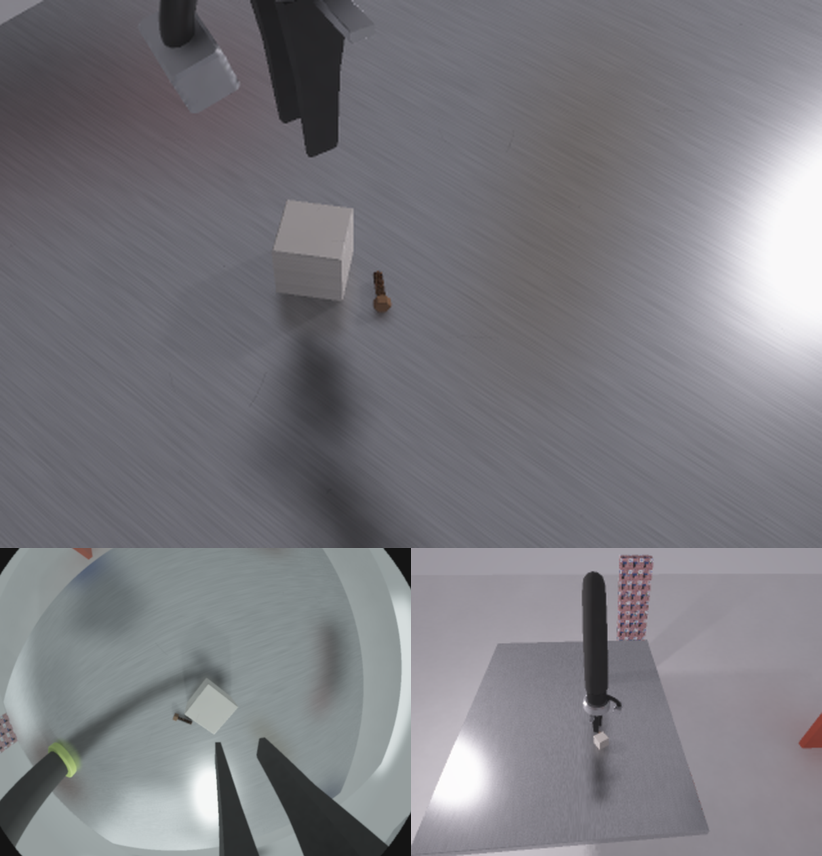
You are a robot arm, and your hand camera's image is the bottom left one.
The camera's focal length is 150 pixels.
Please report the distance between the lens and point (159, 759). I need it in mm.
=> About 214 millimeters.
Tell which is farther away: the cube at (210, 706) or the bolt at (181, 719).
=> The bolt is the more distant one.
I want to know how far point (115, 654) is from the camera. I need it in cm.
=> The depth is 16.4 centimeters.
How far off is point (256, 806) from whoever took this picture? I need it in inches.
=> Looks like 10.5 inches.
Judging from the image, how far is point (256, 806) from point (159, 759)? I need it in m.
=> approx 0.247 meters
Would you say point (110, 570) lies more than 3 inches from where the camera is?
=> Yes
